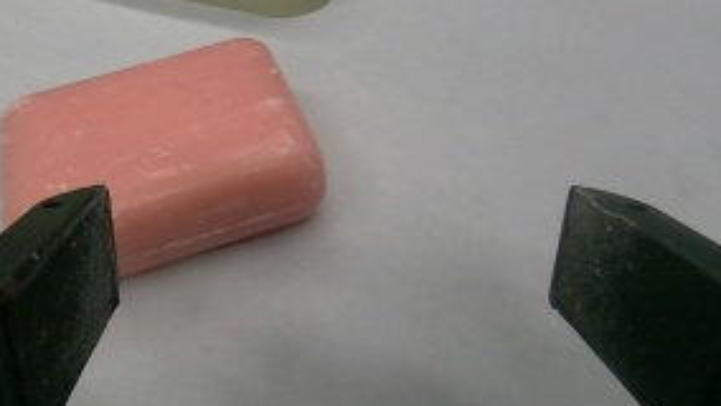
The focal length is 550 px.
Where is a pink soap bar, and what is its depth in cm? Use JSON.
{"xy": [184, 130], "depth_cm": 13.5}
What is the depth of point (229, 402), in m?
0.125
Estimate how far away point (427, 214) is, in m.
0.151
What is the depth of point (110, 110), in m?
0.140
